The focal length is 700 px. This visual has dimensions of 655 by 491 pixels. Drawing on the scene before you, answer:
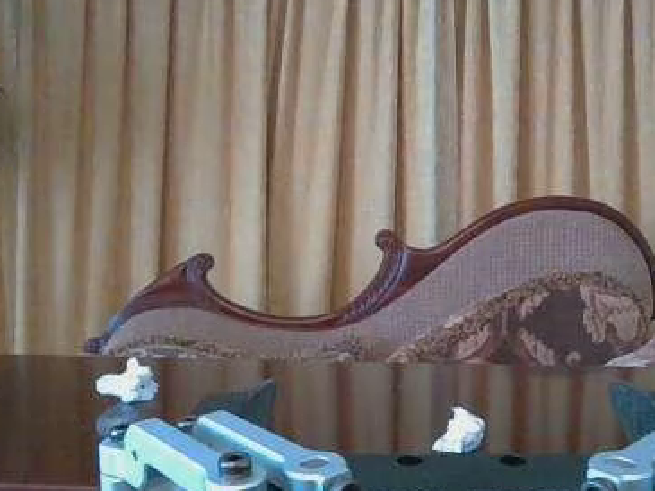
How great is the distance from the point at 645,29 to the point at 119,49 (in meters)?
1.971

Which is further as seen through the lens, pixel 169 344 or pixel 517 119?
pixel 517 119

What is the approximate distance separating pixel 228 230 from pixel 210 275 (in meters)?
0.180

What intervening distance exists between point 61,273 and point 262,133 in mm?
927

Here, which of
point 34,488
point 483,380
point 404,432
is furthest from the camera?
point 483,380

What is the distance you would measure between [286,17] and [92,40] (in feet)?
2.413

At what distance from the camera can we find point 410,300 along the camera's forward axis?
2052mm

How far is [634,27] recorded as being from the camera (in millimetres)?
2490

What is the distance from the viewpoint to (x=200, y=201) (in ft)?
8.877

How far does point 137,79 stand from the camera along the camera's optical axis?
2.716 metres

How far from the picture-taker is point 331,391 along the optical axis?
2.393 ft

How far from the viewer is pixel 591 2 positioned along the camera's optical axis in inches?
98.80

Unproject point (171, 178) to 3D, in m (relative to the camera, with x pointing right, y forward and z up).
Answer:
(-0.576, 2.714, 0.255)

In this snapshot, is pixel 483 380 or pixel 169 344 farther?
pixel 169 344

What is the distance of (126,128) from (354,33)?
0.927 metres

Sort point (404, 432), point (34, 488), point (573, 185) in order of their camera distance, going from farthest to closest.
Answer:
1. point (573, 185)
2. point (404, 432)
3. point (34, 488)

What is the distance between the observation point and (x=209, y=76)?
2.688m

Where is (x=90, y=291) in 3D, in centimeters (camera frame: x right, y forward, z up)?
(-88.2, 276.5, -17.1)

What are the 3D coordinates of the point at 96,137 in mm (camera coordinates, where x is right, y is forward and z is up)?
(-859, 2739, 410)

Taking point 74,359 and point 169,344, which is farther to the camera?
point 169,344

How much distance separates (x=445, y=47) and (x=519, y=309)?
1.198 metres

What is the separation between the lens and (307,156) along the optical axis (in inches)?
104.48

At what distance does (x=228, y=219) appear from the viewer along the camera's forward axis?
8.846 feet
